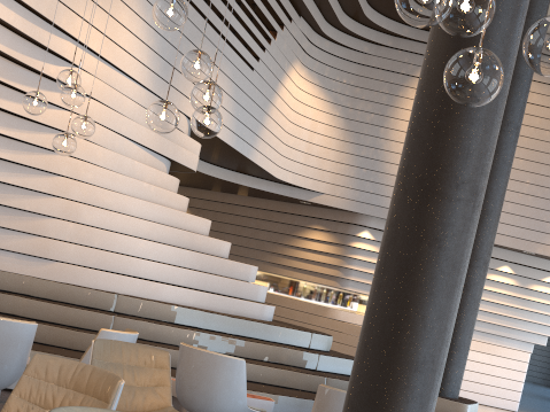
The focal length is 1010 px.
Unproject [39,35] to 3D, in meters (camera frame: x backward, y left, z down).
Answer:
(-7.81, 1.79, -1.29)

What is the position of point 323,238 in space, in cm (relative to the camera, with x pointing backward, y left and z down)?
(-1719, -82, 55)

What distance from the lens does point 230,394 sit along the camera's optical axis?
694cm

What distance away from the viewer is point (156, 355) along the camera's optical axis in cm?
623

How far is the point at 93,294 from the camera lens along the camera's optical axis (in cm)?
884

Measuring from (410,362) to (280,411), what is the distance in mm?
4890

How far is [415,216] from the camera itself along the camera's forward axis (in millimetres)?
4125

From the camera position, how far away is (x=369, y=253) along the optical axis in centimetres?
1691

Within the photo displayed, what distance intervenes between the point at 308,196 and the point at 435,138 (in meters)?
12.3

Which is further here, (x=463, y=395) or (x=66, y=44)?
(x=463, y=395)

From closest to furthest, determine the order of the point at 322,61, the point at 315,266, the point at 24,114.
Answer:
1. the point at 24,114
2. the point at 322,61
3. the point at 315,266

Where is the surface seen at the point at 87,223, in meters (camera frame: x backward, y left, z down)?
(-8.91, 1.65, 0.16)

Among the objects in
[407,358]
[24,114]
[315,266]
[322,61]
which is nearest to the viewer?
[407,358]

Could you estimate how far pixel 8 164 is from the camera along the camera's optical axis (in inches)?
327

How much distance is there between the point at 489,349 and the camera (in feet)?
58.3

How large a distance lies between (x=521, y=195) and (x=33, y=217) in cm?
993

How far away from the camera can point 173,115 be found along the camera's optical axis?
5030mm

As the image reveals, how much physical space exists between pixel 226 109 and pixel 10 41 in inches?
203

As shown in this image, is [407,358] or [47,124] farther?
[47,124]

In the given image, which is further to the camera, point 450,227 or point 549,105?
point 549,105

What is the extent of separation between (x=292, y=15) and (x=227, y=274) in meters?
5.72

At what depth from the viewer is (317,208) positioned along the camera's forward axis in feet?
56.4

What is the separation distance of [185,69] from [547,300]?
13.5 m
